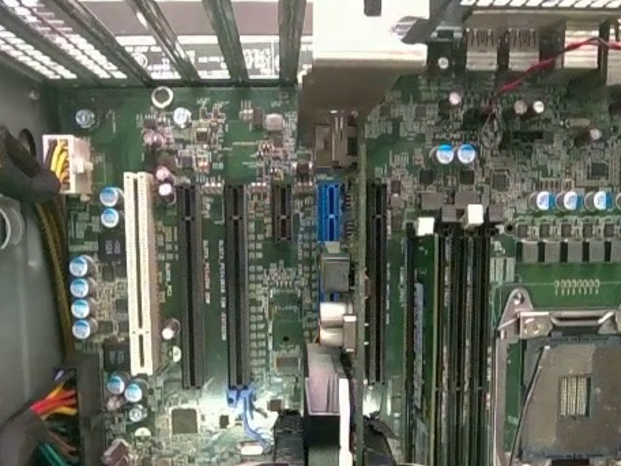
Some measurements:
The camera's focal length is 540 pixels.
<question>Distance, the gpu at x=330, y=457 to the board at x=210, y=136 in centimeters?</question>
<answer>around 15.5 cm</answer>
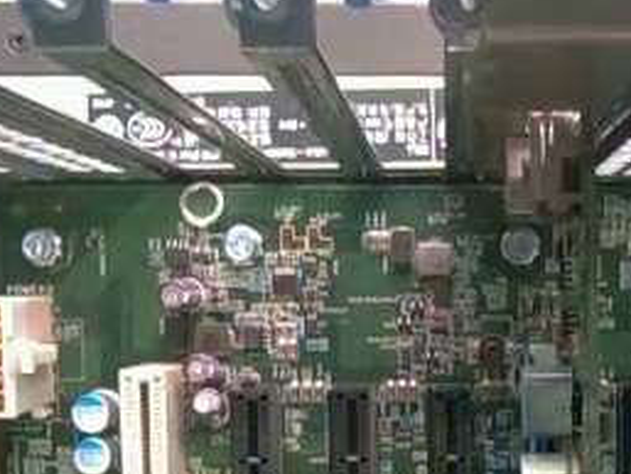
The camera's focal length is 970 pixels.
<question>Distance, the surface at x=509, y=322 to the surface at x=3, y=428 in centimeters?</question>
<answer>around 10.9 cm</answer>
